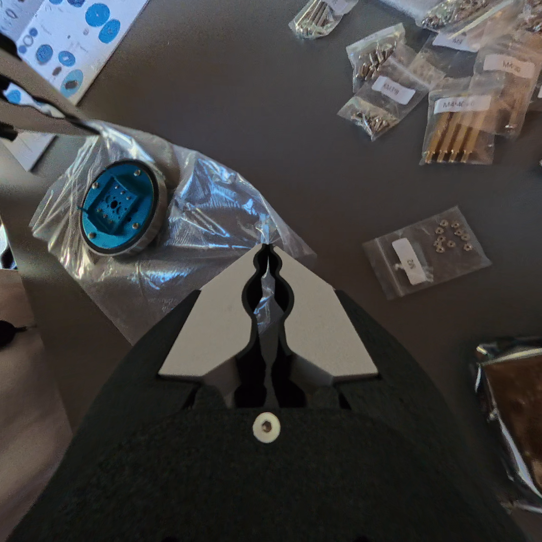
| lens-to-point column 511, row 332 distance | 12.8 centimeters |
| depth at point column 180, row 375 | 6.4 centimeters |
| distant one of point column 95, row 357, point column 264, row 365 | Point column 95, row 357 |
| depth of point column 328, row 45 | 19.1 centimeters |
| camera range to point column 385, row 7 | 18.1 centimeters |
| 3D distance between point column 511, row 332 and point column 264, row 365 | 14.8 centimeters |
